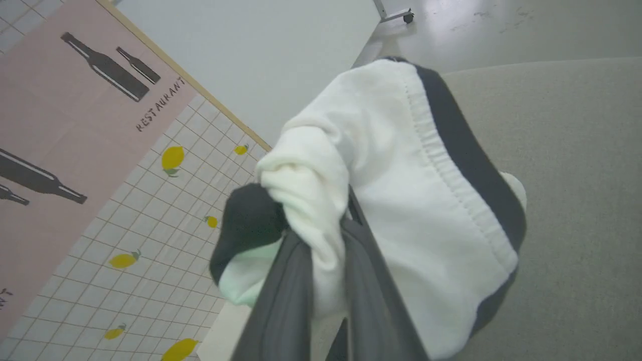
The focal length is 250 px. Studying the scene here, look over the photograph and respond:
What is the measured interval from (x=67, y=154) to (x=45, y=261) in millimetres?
245

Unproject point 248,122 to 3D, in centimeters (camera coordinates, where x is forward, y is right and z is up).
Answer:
(100.4, -28.3, 20.3)

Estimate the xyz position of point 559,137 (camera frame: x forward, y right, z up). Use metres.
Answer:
(0.341, 0.350, 0.049)

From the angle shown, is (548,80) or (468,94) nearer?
(548,80)

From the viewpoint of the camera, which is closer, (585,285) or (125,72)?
(585,285)

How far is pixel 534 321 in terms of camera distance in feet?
0.844

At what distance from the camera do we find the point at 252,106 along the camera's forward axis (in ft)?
3.318

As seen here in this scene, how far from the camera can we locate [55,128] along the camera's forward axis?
0.499 metres

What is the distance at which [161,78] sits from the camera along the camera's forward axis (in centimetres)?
62.0

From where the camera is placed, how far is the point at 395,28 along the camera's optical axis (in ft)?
5.085

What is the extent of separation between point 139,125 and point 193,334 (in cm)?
66.9

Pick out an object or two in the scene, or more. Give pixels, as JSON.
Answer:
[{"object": "shirt", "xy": [400, 175]}]

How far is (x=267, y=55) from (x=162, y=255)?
83.2 cm

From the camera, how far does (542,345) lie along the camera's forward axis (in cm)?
24.3

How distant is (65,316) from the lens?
54.8 cm

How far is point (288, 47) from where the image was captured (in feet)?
3.576

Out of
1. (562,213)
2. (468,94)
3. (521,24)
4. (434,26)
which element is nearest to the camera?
(562,213)

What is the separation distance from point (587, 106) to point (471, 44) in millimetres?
981
